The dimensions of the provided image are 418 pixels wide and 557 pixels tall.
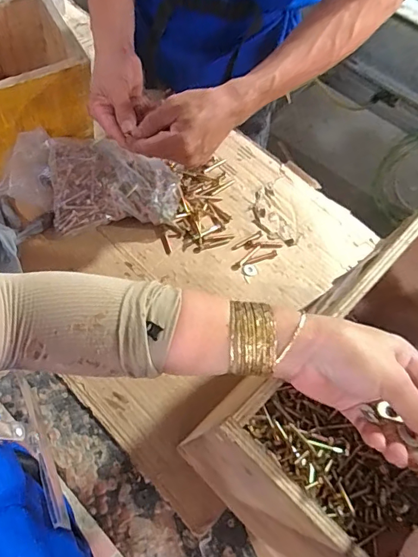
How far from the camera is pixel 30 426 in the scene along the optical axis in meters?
0.514

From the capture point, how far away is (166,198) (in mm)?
641

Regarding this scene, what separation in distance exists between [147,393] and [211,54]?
54.6 cm

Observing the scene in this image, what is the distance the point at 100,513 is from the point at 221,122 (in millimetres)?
483

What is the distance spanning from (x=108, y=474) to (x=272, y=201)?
0.487m

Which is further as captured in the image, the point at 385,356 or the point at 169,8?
the point at 169,8

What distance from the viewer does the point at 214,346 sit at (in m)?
0.310

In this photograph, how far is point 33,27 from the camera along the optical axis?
0.643m

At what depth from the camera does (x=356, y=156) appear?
7.110 ft

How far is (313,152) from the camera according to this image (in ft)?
7.191

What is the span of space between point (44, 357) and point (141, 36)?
637 millimetres

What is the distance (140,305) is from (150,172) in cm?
39.2

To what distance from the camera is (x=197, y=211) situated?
0.694m

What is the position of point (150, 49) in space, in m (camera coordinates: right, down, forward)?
(-0.110, -0.390, 0.740)

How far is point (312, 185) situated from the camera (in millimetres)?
793

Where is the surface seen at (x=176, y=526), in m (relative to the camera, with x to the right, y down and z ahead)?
(-0.044, 0.293, 0.506)

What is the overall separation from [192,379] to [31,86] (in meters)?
0.446

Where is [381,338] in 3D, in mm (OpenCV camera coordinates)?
(112, 42, 332)

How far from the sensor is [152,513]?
507mm
